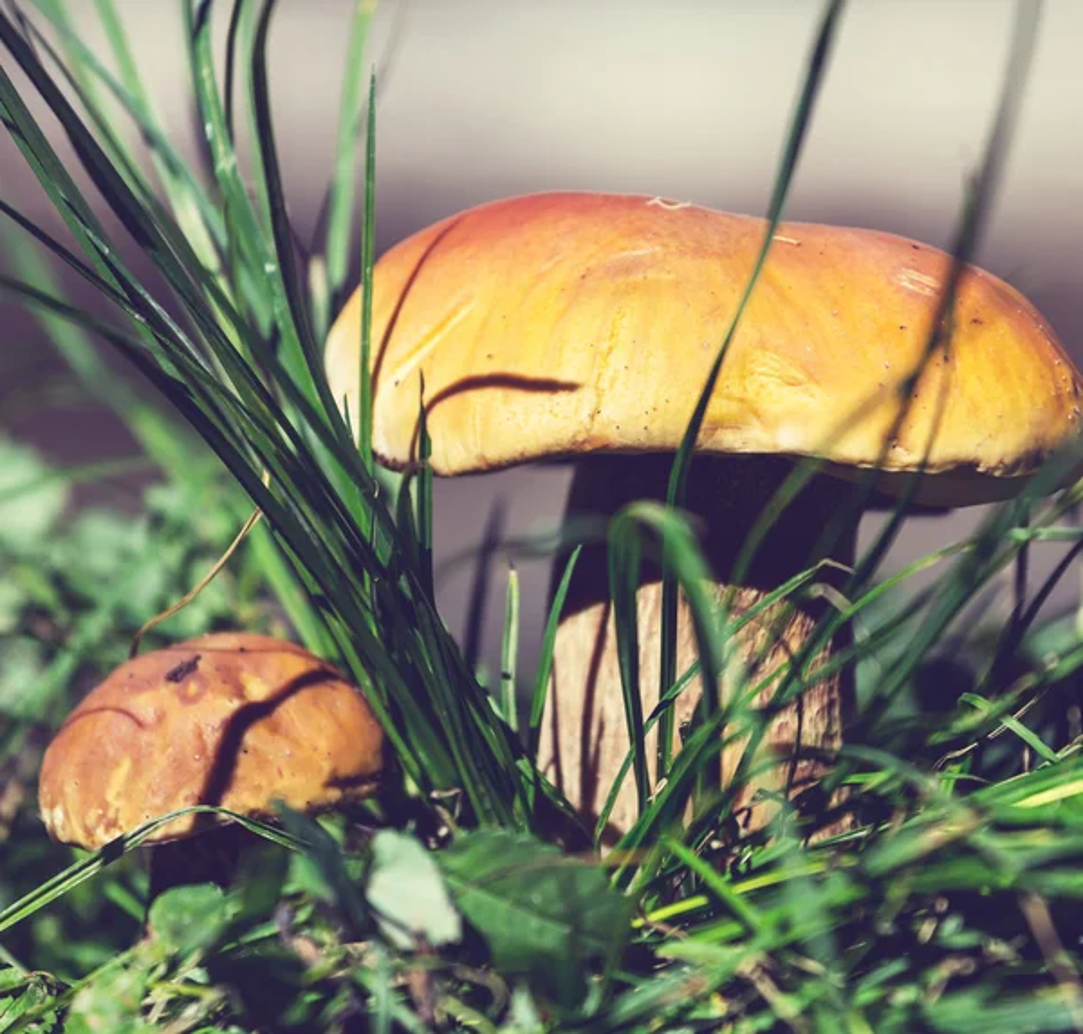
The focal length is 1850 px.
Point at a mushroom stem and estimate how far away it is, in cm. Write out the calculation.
Position in the image: (759, 643)
Endpoints: (607, 838), (777, 459)
Apparent size = √((777 − 607)² + (838 − 459)²) = 415 px
True size ≈ 6.6 cm
Distance from the camera = focal length × true size / apparent size = 1850 × 6.6 / 415 = 29.4 cm
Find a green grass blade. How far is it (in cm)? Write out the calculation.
Position in the image: (547, 654)
Endpoints: (527, 755), (578, 545)
Apparent size = √((578 − 527)² + (755 − 545)²) = 216 px
True size ≈ 3.2 cm
Distance from the camera = focal length × true size / apparent size = 1850 × 3.2 / 216 = 27.4 cm
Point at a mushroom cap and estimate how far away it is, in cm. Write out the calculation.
Position in the image: (208, 742)
Endpoints: (42, 771), (370, 710)
Apparent size = √((370 − 42)² + (771 − 710)²) = 334 px
True size ≈ 4.8 cm
Distance from the camera = focal length × true size / apparent size = 1850 × 4.8 / 334 = 26.6 cm
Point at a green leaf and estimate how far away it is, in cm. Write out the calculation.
Position in the image: (536, 908)
Endpoints: (453, 845), (609, 960)
Apparent size = √((609 − 453)² + (960 − 845)²) = 194 px
True size ≈ 2.4 cm
Distance from the camera = focal length × true size / apparent size = 1850 × 2.4 / 194 = 22.9 cm
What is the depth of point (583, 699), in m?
0.300
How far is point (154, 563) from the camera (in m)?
0.370
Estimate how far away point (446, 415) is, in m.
0.262
